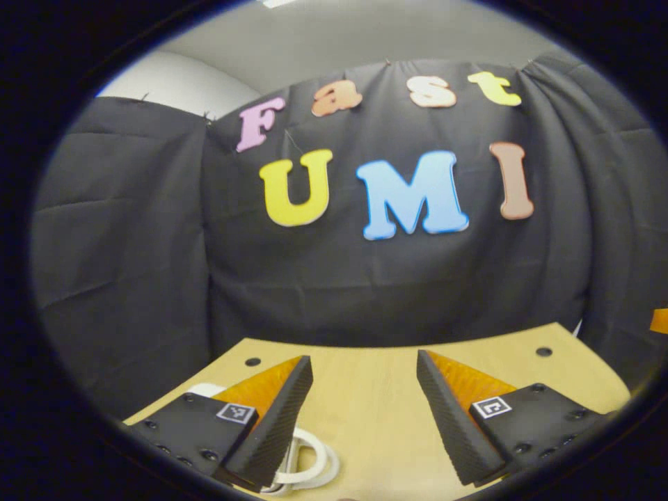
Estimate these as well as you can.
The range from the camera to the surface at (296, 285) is 0.998 m.
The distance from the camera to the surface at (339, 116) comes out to 0.867 m.
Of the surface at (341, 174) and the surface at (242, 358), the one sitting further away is the surface at (341, 174).
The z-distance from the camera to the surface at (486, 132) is 0.654 m.
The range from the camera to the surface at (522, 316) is 0.675 m.
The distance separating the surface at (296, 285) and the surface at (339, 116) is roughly 0.919 m.
